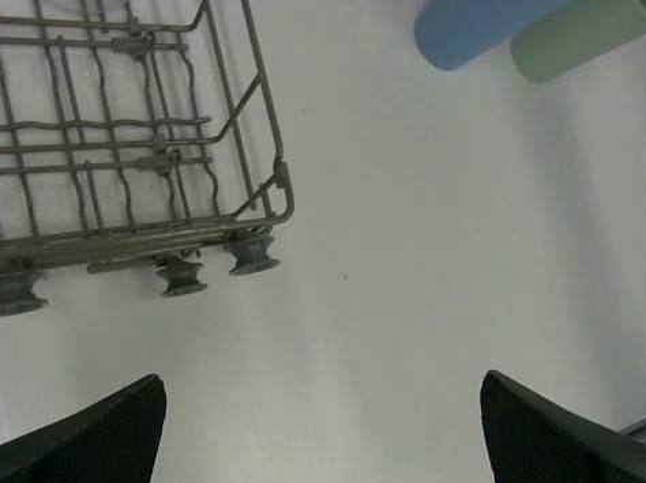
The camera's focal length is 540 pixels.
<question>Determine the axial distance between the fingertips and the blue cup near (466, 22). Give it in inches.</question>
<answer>15.0 inches.</answer>
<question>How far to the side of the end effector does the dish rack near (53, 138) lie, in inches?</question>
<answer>6.7 inches left.</answer>
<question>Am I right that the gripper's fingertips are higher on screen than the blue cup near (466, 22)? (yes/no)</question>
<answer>No.</answer>
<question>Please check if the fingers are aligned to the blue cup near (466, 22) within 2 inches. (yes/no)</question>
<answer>No.</answer>
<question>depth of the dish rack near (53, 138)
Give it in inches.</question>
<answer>13.2 inches.</answer>
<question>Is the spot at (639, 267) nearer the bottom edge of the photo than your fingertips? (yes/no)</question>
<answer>No.</answer>
